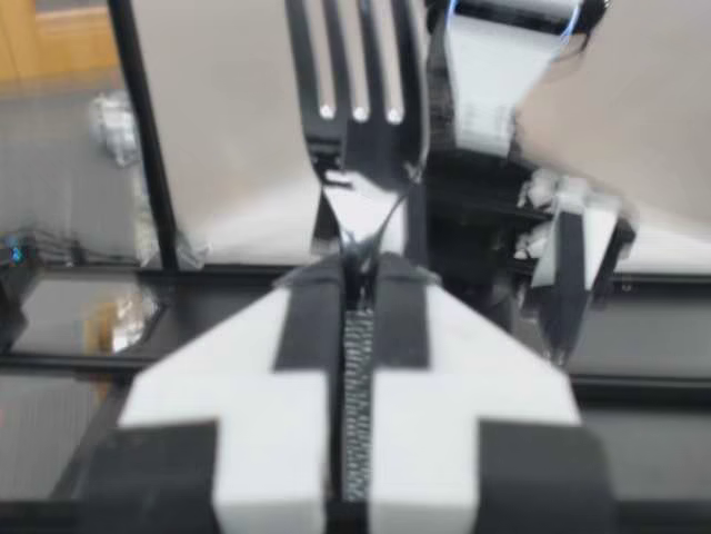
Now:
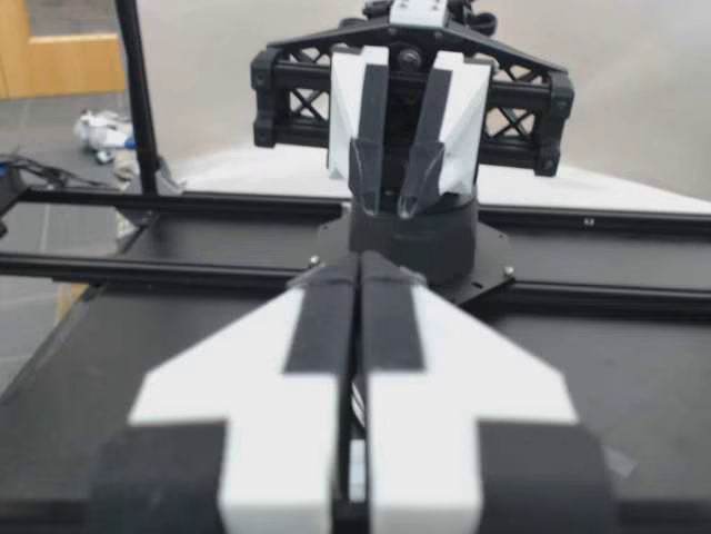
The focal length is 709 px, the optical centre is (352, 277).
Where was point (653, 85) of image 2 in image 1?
[693, 133]
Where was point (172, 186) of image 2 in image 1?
[193, 261]
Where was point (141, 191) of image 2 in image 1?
[162, 267]
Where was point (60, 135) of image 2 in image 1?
[76, 137]
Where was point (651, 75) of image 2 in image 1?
[690, 123]
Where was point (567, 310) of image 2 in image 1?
[609, 403]
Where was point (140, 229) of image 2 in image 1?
[162, 309]
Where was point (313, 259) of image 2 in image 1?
hidden
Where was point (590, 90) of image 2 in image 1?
[624, 137]
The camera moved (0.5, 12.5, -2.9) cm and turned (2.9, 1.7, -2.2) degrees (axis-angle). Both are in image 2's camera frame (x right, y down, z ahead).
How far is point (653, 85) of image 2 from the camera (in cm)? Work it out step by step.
Same point in image 1: (693, 133)
Lens distortion: small
Without the rotation = (693, 133) rotated by (-2.9, -1.7, 2.2) degrees = (669, 184)
Parallax in y = 184 - 85 = 99 px
Pixels from centre = 184 - 277 = -93 px
Depth = (focal length * move down - pixels from centre * move ahead) / parallax = (709 * 12.5 - (-93) * (-2.9)) / 99 = (8862.5 - 269.7) / 99 = 8592.8 / 99 = 86.8 cm
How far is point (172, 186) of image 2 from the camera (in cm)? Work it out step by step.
Same point in image 1: (193, 261)
Lens distortion: small
Without the rotation = (193, 261) rotated by (-2.9, -1.7, 2.2) degrees = (171, 290)
Parallax in y = 290 - 186 = 104 px
Pixels from centre = 290 - 277 = 13 px
Depth = (focal length * move down - pixels from centre * move ahead) / parallax = (709 * 12.5 - 13 * (-2.9)) / 104 = (8862.5 - (-37.7)) / 104 = 8900.2 / 104 = 85.6 cm
